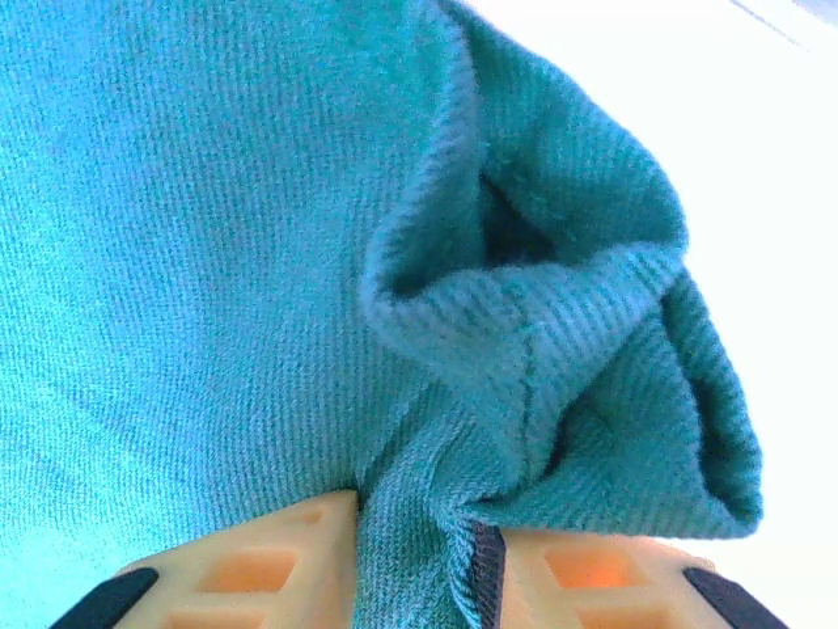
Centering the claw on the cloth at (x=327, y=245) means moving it 2 cm to the left and 5 cm up.
